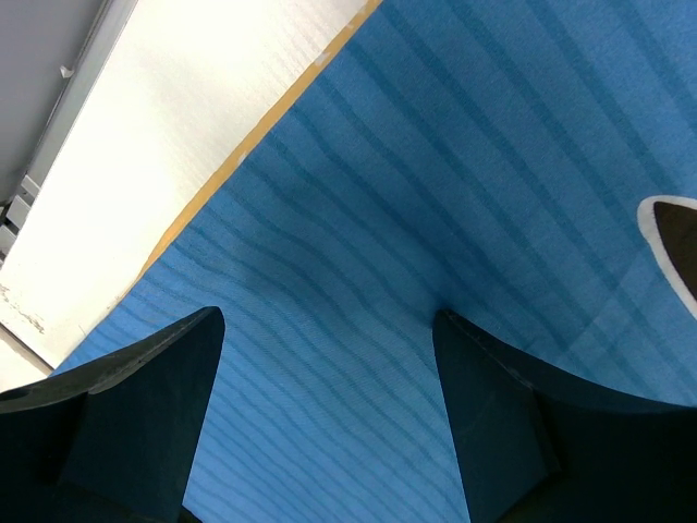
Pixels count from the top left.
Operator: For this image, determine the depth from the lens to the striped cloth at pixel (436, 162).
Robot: 0.118m.
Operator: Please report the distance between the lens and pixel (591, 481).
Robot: 0.059m.
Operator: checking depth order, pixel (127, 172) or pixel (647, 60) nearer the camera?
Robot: Pixel (647, 60).
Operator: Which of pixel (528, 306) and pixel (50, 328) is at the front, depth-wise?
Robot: Pixel (528, 306).
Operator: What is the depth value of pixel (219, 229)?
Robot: 0.150m.
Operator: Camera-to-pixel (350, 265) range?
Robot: 0.145m.
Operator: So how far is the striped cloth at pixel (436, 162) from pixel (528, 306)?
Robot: 0.054m.
